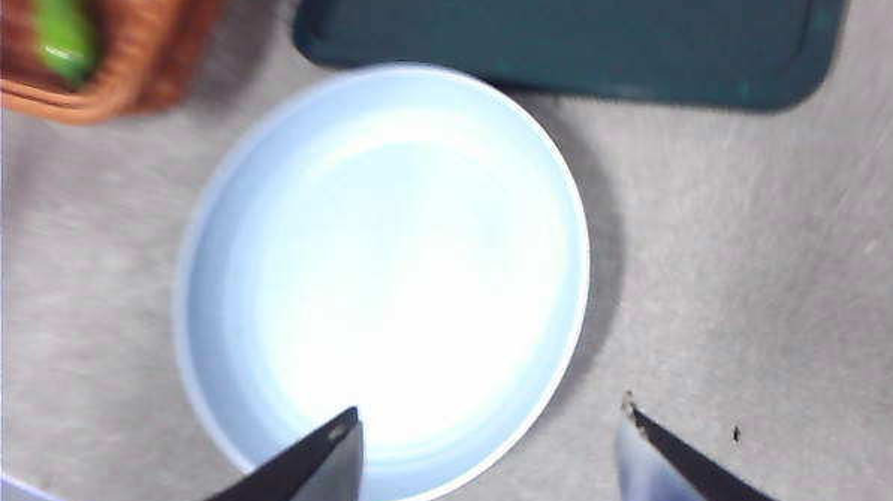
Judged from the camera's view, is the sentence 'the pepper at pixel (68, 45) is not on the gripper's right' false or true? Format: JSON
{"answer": "true"}
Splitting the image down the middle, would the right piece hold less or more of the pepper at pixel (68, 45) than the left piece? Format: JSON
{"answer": "less"}
